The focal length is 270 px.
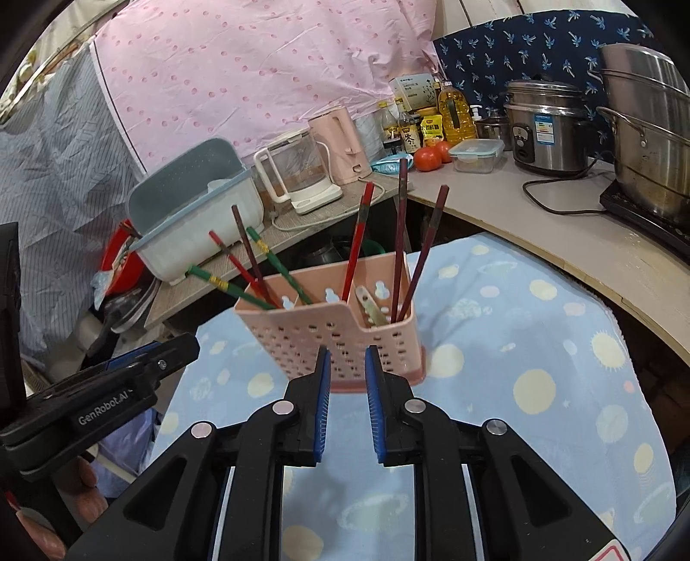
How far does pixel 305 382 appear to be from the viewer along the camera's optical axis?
94mm

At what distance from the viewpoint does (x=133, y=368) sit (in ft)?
0.258

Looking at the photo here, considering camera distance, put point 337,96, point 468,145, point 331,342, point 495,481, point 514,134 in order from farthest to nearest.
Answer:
point 337,96
point 468,145
point 514,134
point 331,342
point 495,481

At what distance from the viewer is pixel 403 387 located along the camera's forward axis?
91 millimetres

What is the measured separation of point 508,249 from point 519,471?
46.7 centimetres

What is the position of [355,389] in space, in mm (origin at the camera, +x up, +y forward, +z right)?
(-122, 314, 11)

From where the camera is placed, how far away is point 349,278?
270mm

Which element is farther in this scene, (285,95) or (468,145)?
(285,95)

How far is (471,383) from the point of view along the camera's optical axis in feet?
0.881

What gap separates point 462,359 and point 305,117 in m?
0.912

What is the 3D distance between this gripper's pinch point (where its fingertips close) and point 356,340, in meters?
0.128

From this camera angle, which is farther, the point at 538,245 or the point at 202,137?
the point at 202,137

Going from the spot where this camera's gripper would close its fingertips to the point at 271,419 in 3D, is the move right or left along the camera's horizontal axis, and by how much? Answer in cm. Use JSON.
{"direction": "left", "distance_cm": 2.3}

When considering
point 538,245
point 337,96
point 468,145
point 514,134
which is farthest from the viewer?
point 337,96

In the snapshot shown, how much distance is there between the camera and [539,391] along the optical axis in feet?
0.728

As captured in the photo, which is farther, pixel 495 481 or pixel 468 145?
pixel 468 145

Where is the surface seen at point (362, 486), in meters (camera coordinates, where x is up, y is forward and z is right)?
(-0.198, 0.218, 0.016)

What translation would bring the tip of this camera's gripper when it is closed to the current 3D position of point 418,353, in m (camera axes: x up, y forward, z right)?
(-0.031, 0.146, 0.076)

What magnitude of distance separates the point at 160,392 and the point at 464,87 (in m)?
1.708

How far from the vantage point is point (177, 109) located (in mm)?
596

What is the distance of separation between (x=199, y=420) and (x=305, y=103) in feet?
3.194

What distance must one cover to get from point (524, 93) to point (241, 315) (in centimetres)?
76.8

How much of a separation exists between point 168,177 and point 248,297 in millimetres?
697

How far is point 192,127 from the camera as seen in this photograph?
65.7 centimetres

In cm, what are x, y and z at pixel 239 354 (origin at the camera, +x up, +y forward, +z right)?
(-11.2, 44.0, -19.1)

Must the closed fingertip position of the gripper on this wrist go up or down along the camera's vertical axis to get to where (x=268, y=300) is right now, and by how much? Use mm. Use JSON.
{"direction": "up", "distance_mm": 25}

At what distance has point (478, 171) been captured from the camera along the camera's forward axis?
62.9 centimetres
